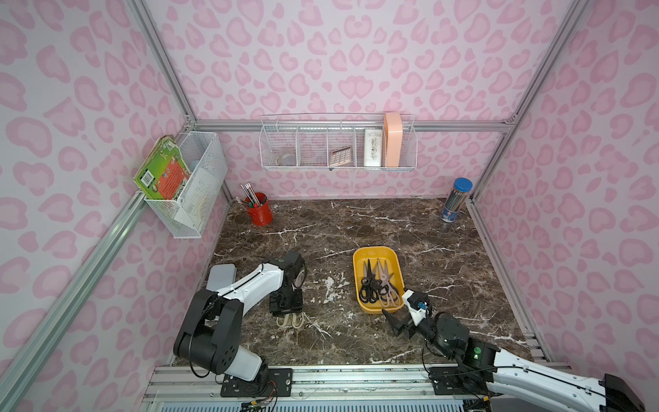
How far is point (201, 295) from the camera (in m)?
0.47
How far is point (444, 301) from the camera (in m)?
0.91
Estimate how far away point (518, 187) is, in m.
0.99
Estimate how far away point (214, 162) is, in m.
0.95
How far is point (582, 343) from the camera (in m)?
0.74
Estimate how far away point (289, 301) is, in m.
0.76
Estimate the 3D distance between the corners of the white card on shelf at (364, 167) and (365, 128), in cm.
13.6
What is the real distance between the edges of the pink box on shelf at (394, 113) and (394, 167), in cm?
18.3
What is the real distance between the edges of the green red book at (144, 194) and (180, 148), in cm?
18.3
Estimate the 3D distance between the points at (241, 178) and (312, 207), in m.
0.35
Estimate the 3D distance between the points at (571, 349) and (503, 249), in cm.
41.0
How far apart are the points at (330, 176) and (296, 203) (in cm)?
20.6
